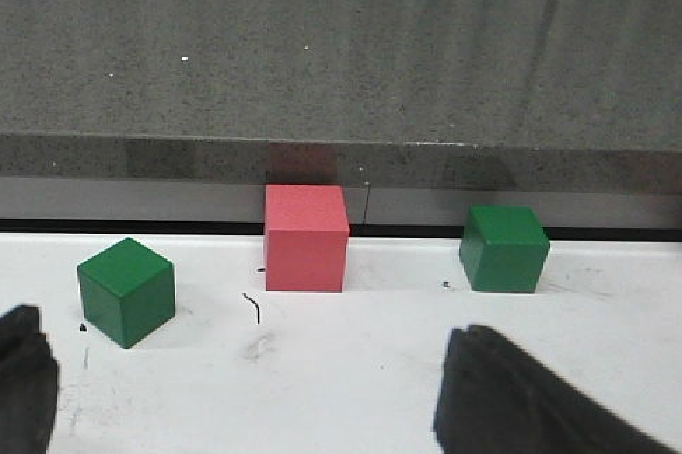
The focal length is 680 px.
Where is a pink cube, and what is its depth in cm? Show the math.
Position in the image: (307, 226)
Edge pixels: (306, 185), (306, 290)
Size in pixels = 290 - 185 = 105 px
Actual size ≈ 8.2 cm
Depth = focal length × actual size / size in pixels = 680 × 8.2 / 105 = 53.1 cm
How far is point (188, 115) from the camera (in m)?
0.560
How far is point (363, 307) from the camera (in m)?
0.518
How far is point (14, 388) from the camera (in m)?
0.095
